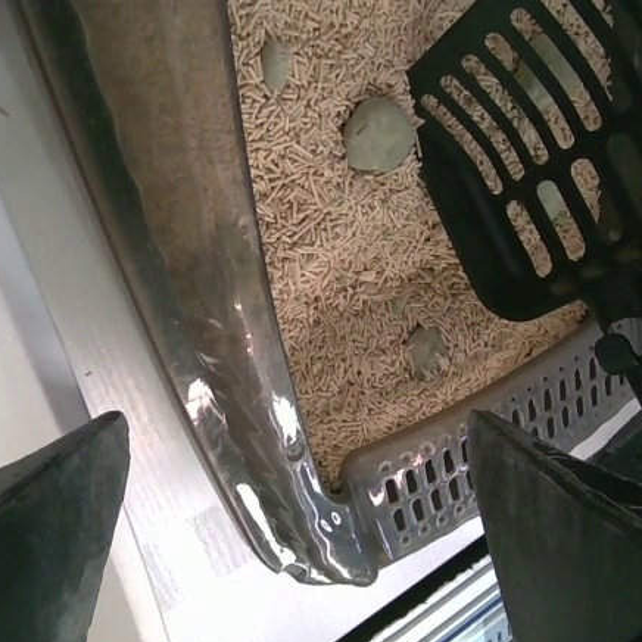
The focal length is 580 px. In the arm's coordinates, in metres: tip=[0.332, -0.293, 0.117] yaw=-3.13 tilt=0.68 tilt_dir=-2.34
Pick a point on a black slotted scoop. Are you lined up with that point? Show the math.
Black slotted scoop: at (580, 147)
Where the gripper would land if it went straight down: (262, 394)
Error right in the picture ≈ 0.128 m
Error up in the picture ≈ 0.063 m
Picture right, in the arm's axes = (cos(yaw), sin(yaw)) = (cos(-3.13), sin(-3.13)) = (-1.000, -0.012)
Picture up, in the arm's axes = (-sin(yaw), cos(yaw)) = (0.012, -1.000)
Move = error right × picture right + error up × picture up = 0.128 × (-1.000, -0.012) + 0.063 × (0.012, -1.000) = (-0.127, -0.065) m
Target = tip + move = (0.332, -0.293) + (-0.127, -0.065) = (0.205, -0.358) m
Distance to move = √((-0.127)² + (-0.065)²) = 0.143 m
Lined up (within 0.02 m)? 0.143 ≥ 0.02, so no
